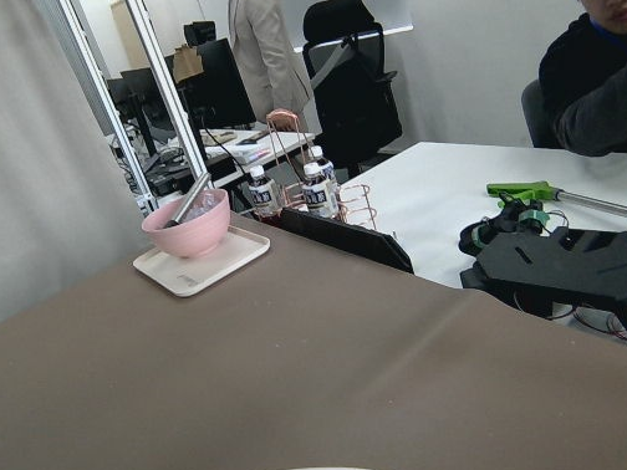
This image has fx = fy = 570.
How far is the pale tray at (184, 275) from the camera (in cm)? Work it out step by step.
Real size: about 25.9 cm
Edge pixels: (151, 278), (269, 243)
Apparent size = sqrt((269 - 151)^2 + (278 - 243)^2) = 123 px
Depth = focal length * real size / apparent size = 570 * 25.9 / 123 = 120.0 cm
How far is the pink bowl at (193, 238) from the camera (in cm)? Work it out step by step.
Real size: about 17.1 cm
Edge pixels: (150, 239), (229, 214)
Apparent size = sqrt((229 - 150)^2 + (239 - 214)^2) = 83 px
Depth = focal length * real size / apparent size = 570 * 17.1 / 83 = 117.4 cm
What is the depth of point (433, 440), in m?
0.577
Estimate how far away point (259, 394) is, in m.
0.735
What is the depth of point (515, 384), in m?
0.607
